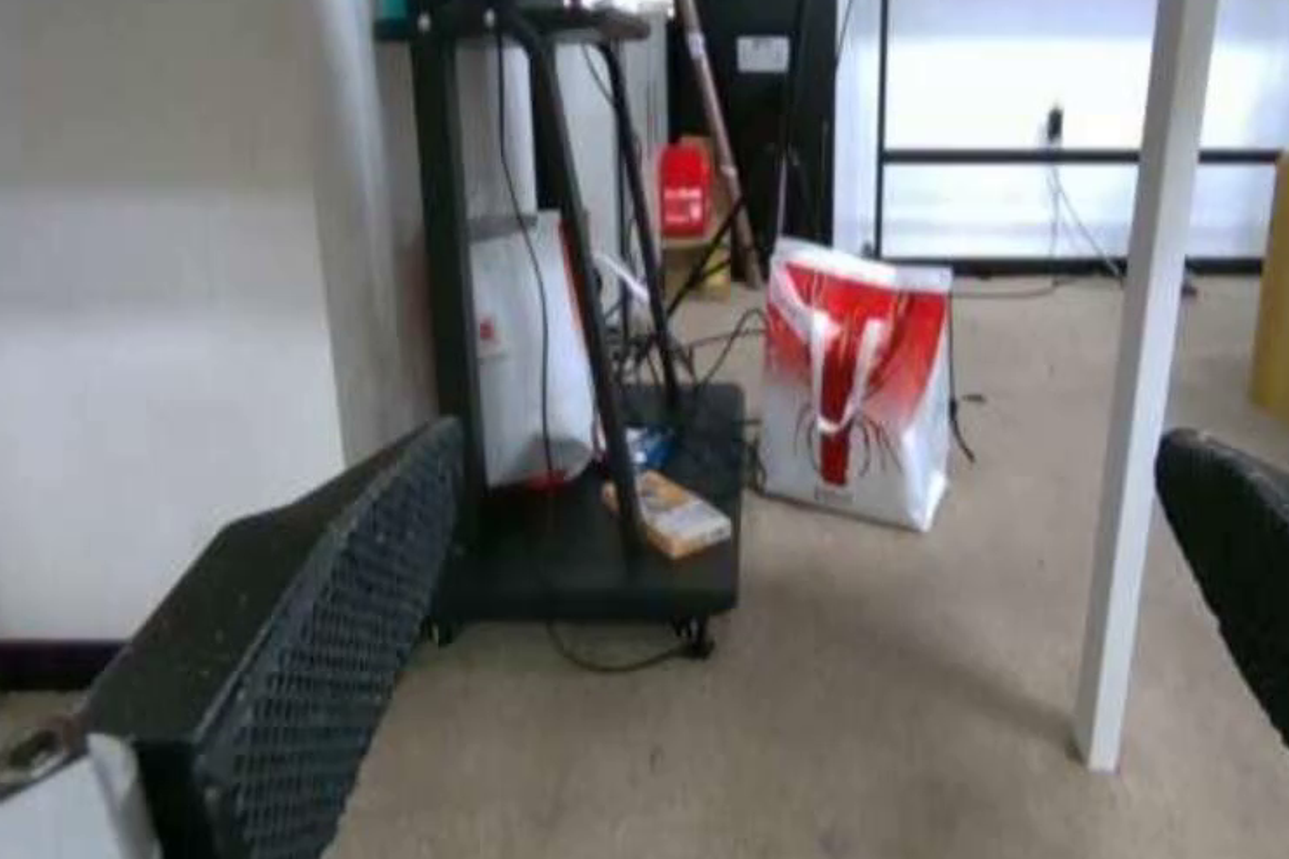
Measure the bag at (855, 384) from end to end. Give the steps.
Real span ≈ 28.9 cm
Edges: (767, 380), (949, 389)
Apparent span = √((949 − 767)² + (389 − 380)²) = 182 px
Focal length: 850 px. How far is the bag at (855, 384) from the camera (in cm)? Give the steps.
Distance from the camera = focal length × real span ÷ apparent span = 850 × 28.9 ÷ 182 = 135.0 cm
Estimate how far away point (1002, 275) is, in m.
2.97
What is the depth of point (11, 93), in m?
0.85
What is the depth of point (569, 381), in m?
1.17
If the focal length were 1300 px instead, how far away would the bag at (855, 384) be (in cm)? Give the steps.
Distance from the camera = focal length × real span ÷ apparent span = 1300 × 28.9 ÷ 182 = 206.4 cm
